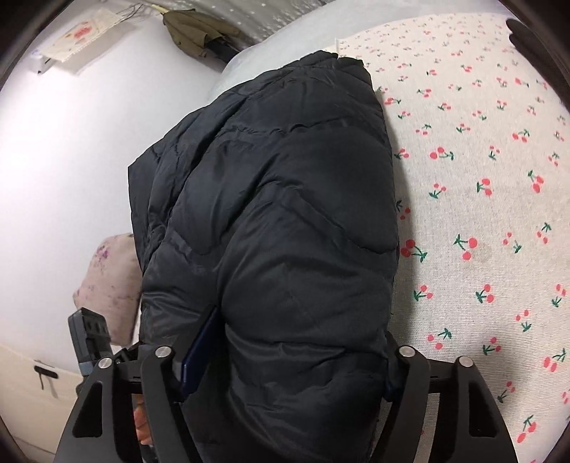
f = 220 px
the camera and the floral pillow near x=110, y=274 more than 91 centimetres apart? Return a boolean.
false
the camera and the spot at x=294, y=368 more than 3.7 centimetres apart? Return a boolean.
true
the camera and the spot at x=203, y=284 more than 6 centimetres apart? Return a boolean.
true
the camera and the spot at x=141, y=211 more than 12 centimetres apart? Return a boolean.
true
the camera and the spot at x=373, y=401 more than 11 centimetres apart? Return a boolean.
false
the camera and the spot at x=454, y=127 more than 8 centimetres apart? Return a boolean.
true
